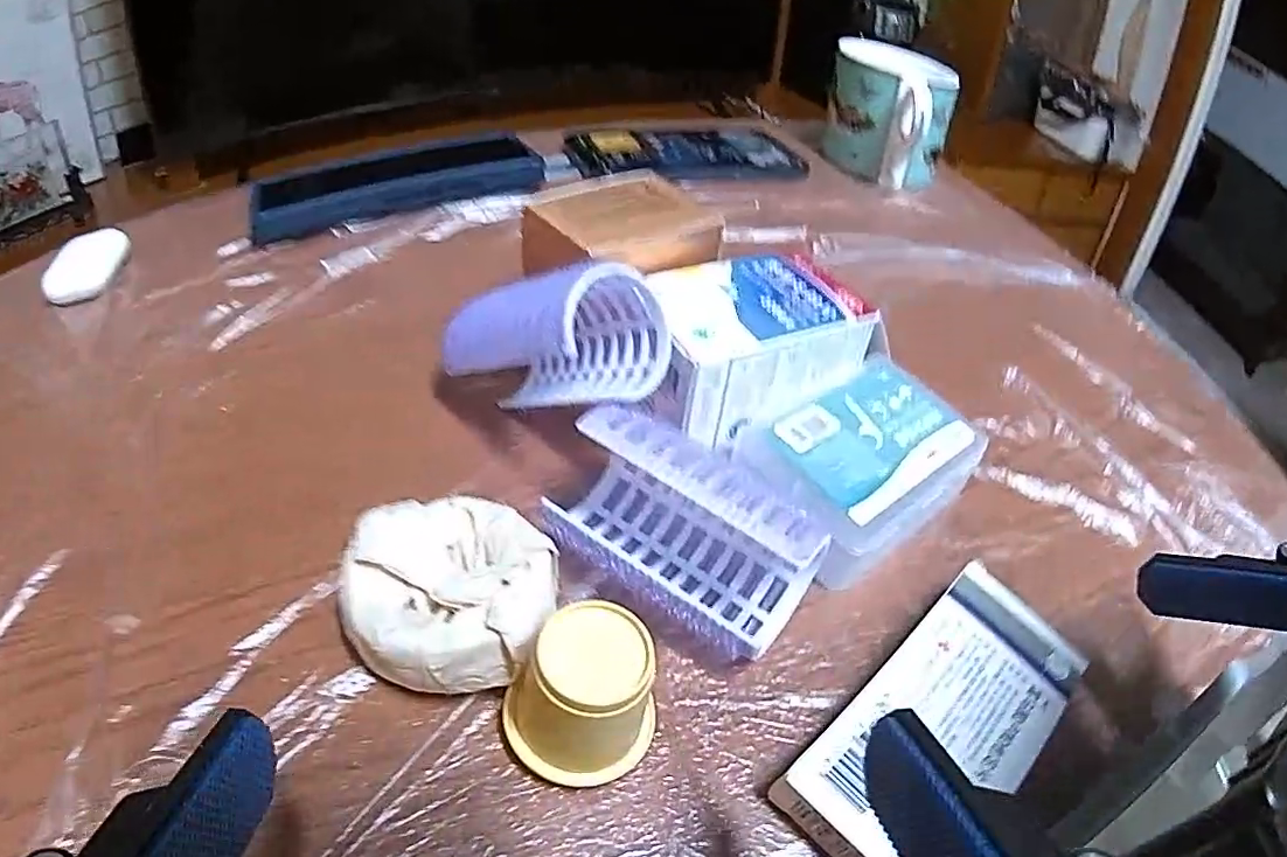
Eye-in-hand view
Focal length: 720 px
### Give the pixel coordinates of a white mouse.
<85, 265>

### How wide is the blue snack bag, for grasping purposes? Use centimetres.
Not found

